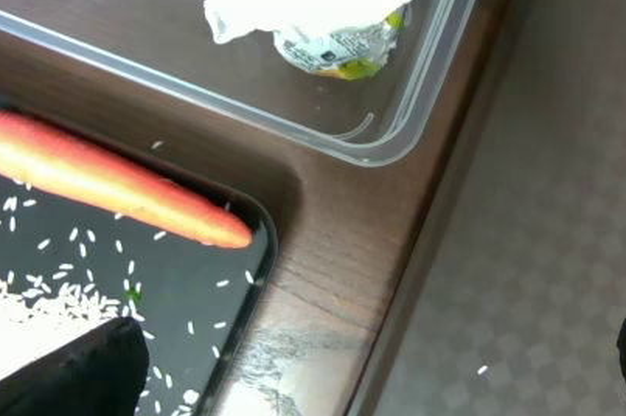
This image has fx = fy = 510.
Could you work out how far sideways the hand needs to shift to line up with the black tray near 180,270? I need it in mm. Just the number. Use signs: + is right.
-104
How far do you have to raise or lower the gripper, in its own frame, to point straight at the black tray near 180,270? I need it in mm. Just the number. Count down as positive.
90
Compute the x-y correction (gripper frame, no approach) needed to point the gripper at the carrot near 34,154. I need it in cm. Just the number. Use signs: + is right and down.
(-16.1, 2.5)
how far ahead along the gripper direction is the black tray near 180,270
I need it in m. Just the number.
0.135
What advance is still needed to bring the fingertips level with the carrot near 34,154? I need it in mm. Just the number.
137
